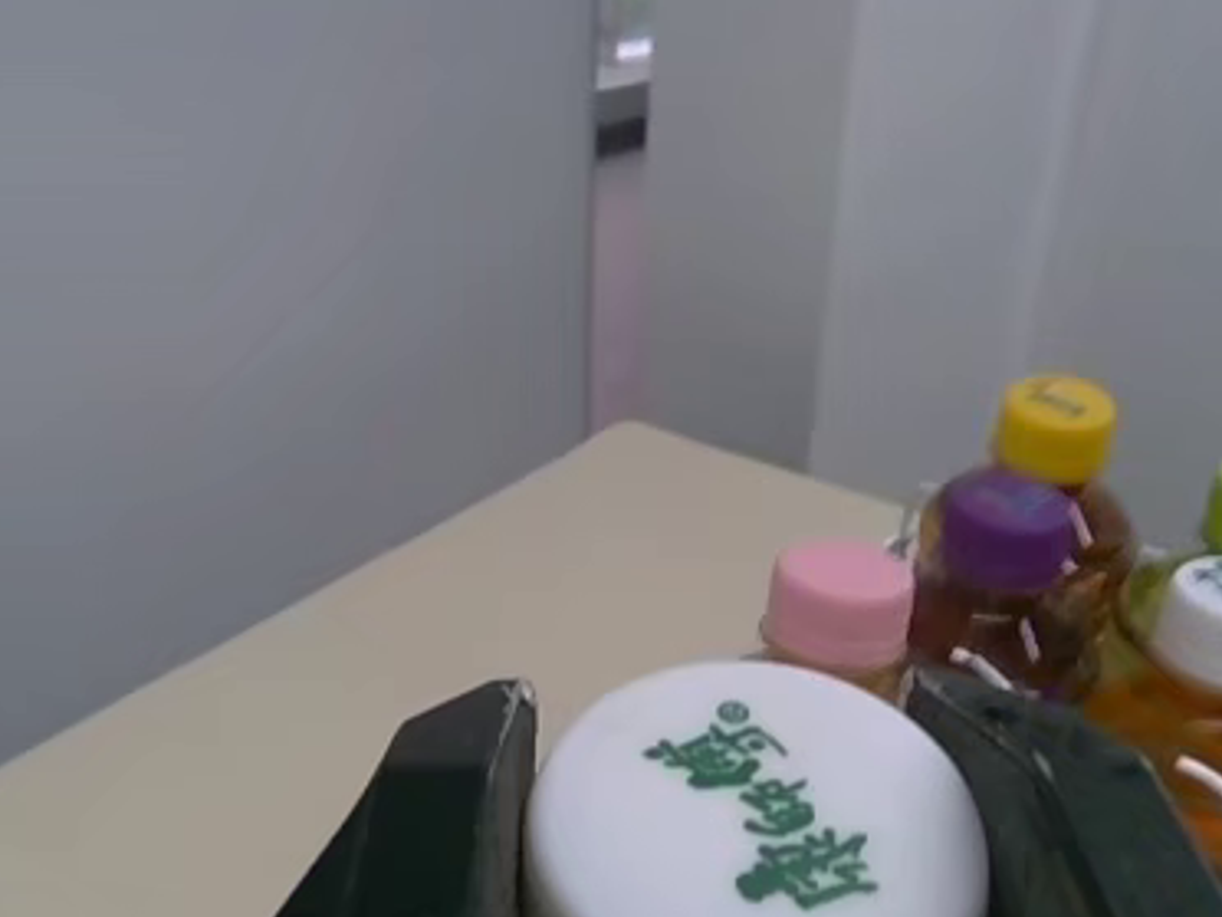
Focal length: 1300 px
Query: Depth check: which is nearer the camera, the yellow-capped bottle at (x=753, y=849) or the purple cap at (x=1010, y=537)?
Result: The yellow-capped bottle
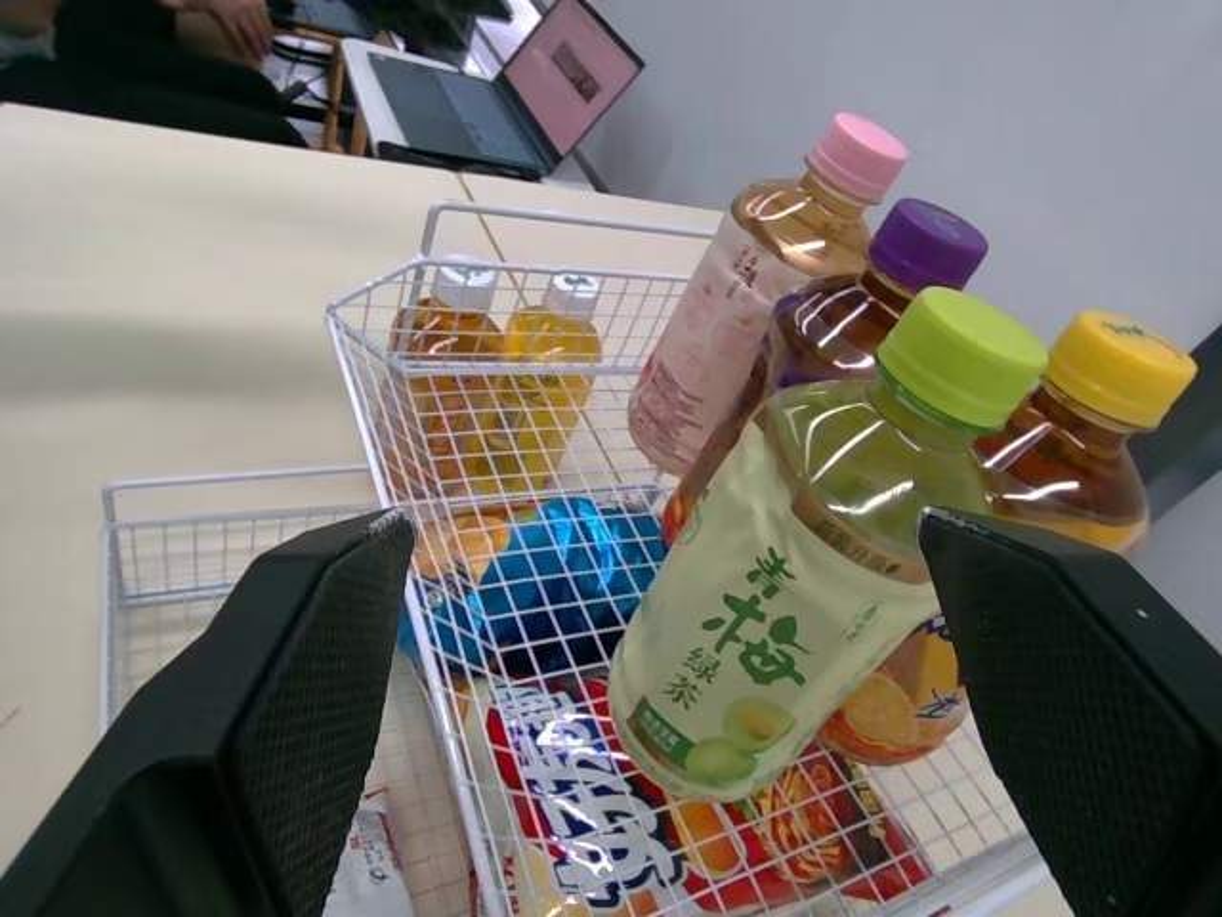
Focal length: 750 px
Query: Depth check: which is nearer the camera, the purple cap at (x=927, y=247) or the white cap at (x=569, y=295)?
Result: The purple cap
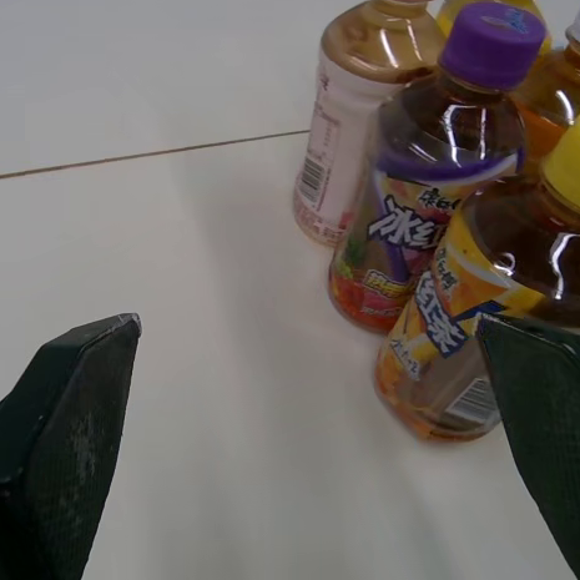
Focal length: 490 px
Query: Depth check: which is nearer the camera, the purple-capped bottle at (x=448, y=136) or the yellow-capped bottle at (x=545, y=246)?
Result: The yellow-capped bottle
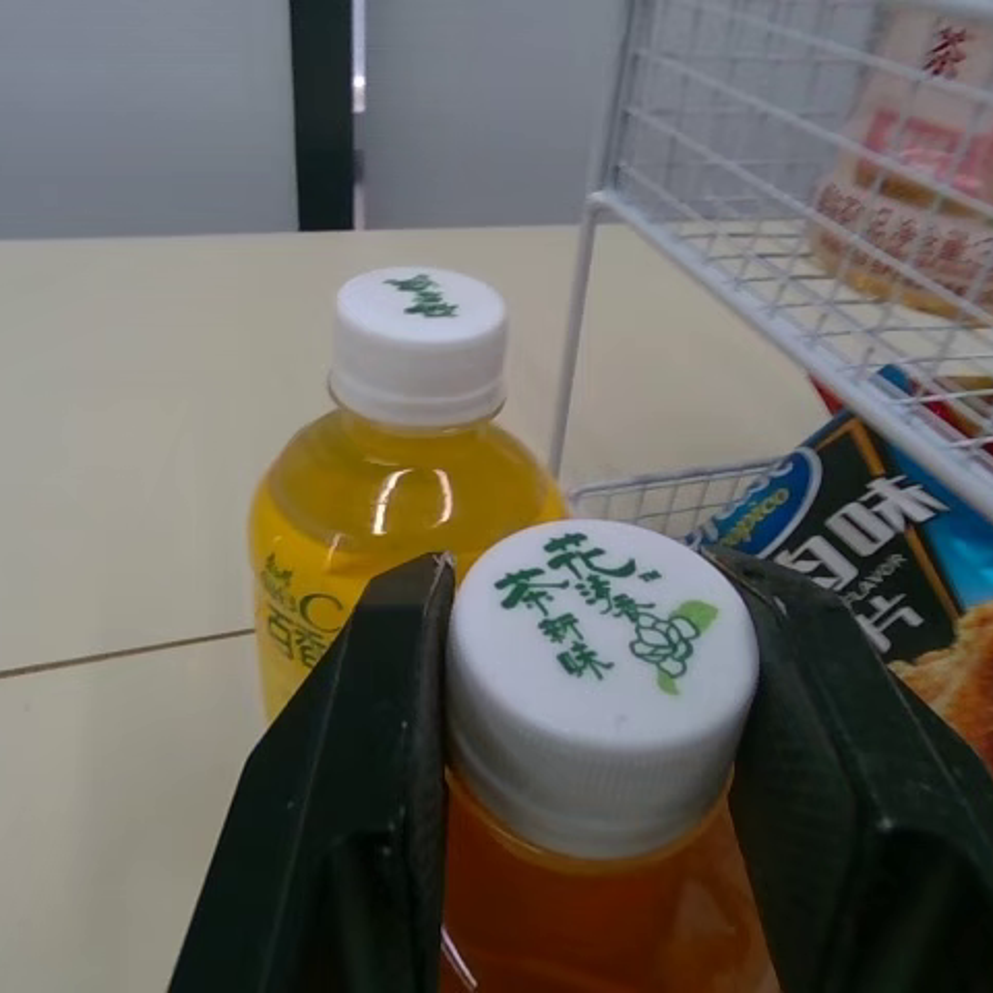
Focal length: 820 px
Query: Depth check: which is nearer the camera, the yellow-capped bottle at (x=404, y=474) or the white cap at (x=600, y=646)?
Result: The white cap
